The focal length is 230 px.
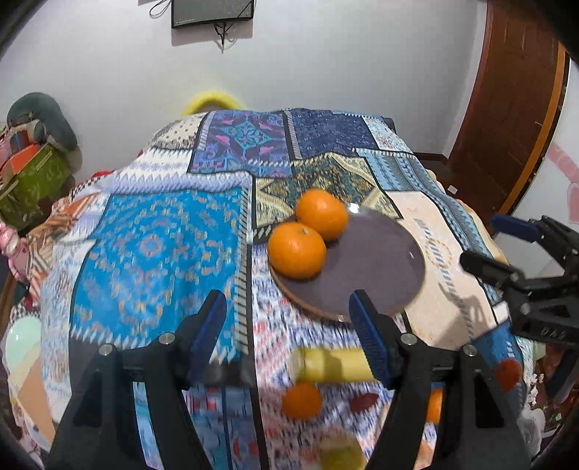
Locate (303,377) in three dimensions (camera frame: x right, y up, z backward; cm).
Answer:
(1.2, -12.0, -16.4)

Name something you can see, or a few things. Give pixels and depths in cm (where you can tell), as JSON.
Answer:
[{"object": "yellow fruit", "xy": [333, 364], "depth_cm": 16.7}, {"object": "small red fruit", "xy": [507, 371]}, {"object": "yellow-green fruit", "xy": [342, 459]}, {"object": "small orange", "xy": [301, 400], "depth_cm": 14.8}, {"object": "patterned tablecloth", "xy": [152, 252], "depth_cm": 23.7}]

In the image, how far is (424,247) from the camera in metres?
0.297

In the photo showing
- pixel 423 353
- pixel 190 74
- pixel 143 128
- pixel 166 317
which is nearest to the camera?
pixel 423 353

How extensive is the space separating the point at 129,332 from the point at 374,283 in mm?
279

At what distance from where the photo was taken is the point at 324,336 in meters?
0.211

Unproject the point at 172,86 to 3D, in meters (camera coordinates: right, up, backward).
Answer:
(-0.610, 0.776, -0.887)

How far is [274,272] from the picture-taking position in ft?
0.785

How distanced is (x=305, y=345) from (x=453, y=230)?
0.320 metres

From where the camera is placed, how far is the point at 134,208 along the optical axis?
290 millimetres

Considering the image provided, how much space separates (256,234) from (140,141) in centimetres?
122.0

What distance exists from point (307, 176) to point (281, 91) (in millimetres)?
995

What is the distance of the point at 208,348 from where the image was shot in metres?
0.079

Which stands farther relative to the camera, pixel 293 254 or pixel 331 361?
pixel 293 254

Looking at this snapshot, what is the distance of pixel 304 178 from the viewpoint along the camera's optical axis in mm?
403

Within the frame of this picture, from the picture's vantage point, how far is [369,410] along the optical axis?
15.6 cm

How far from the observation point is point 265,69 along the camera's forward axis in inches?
38.68

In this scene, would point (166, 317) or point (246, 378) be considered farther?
point (166, 317)
